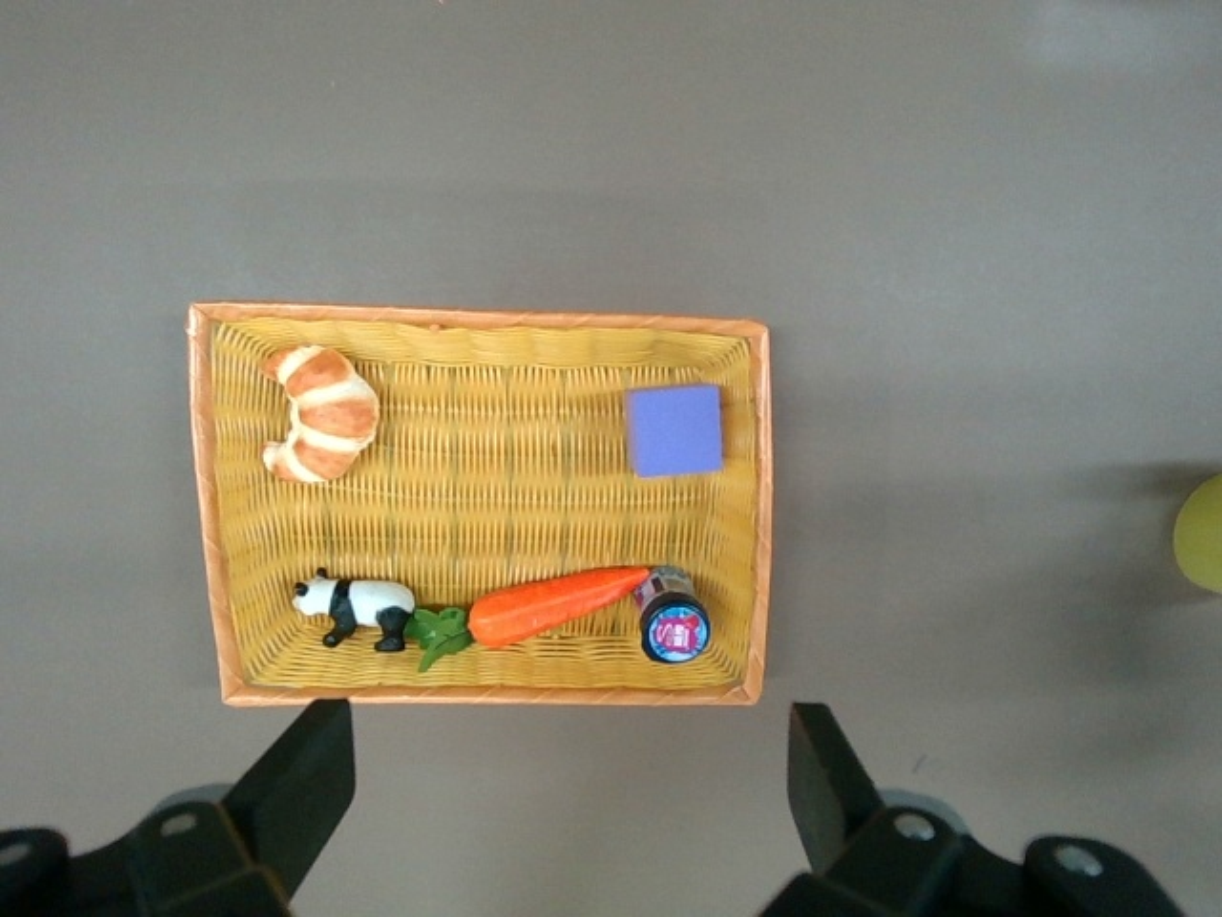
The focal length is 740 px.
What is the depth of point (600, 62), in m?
0.546
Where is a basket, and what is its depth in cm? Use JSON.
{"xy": [493, 482], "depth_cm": 57.8}
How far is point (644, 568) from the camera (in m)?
0.584
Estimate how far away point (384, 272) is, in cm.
55.4
